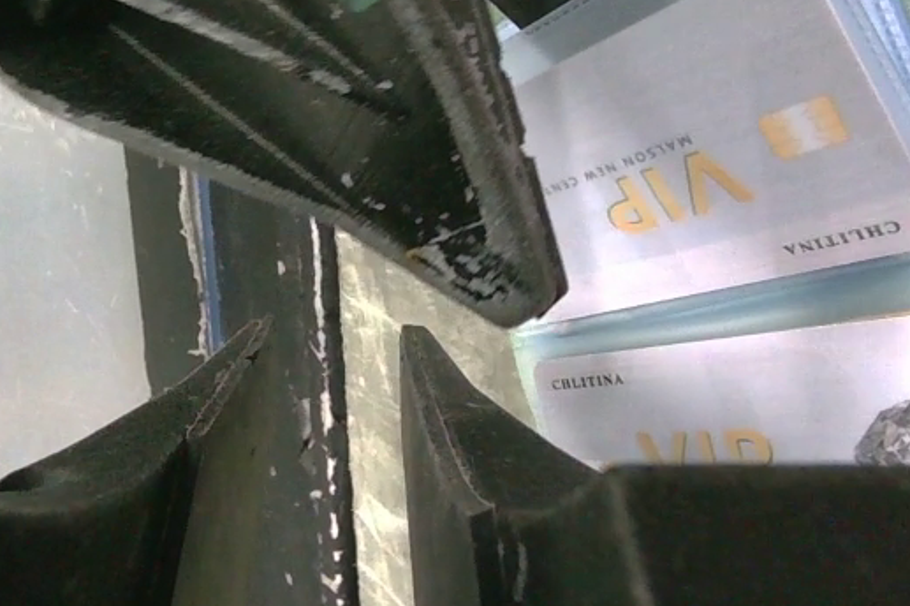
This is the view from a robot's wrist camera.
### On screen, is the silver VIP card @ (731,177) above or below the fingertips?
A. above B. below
A

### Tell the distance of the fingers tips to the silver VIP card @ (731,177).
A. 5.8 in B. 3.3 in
B

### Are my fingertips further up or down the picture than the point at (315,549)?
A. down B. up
B

